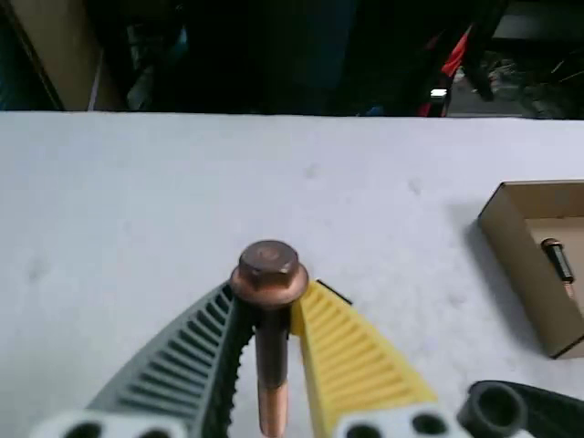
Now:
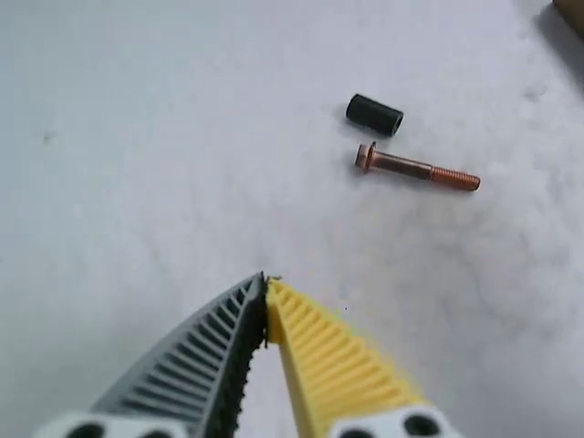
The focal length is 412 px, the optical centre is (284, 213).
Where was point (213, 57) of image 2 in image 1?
[192, 238]
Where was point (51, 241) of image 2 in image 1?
[13, 398]
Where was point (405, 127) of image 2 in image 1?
hidden
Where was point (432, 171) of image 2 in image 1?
hidden
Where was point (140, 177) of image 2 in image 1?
[108, 343]
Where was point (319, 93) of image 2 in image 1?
hidden
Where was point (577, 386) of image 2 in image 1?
out of view
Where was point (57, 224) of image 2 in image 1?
[22, 381]
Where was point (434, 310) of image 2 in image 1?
out of view
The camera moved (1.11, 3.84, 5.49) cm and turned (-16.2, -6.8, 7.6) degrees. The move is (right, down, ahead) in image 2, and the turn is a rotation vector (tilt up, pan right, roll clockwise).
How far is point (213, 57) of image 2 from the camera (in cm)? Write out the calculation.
In image 1: (192, 238)
Lens distortion: small
With the camera's turn undone = (192, 238) rotated by (16.2, 6.8, -7.6) degrees = (237, 130)
Shift in y = 130 - 57 = 73 px
Pixels from centre = 130 - 213 = -83 px
Depth = (focal length * move down - pixels from centre * move ahead) / shift = (412 * 3.84 - (-83) * 5.49) / 73 = (1582.08 - (-455.67)) / 73 = 2037.75 / 73 = 27.9 cm
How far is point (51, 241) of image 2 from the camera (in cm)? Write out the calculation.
In image 1: (13, 398)
Lens distortion: small
With the camera's turn undone = (13, 398) rotated by (16.2, 6.8, -7.6) degrees = (113, 290)
Shift in x = 113 - 51 = 62 px
Pixels from centre = 113 - 284 = -171 px
Depth = (focal length * move right - pixels from centre * move ahead) / shift = (412 * 1.11 - (-171) * 5.49) / 62 = (457.32 - (-938.79)) / 62 = 1396.11 / 62 = 22.5 cm
